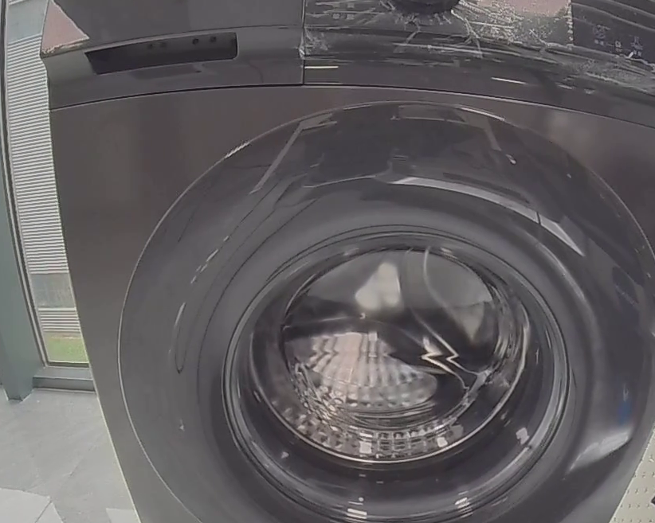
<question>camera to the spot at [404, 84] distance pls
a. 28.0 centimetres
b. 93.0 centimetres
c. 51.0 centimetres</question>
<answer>a</answer>
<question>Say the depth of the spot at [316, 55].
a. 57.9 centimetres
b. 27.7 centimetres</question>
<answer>b</answer>
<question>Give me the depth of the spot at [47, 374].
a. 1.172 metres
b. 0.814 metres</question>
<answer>a</answer>
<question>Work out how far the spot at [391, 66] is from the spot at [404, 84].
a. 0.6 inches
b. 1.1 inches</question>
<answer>a</answer>
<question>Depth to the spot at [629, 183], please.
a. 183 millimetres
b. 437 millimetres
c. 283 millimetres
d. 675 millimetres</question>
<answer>c</answer>
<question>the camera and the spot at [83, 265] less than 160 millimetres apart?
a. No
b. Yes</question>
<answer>a</answer>
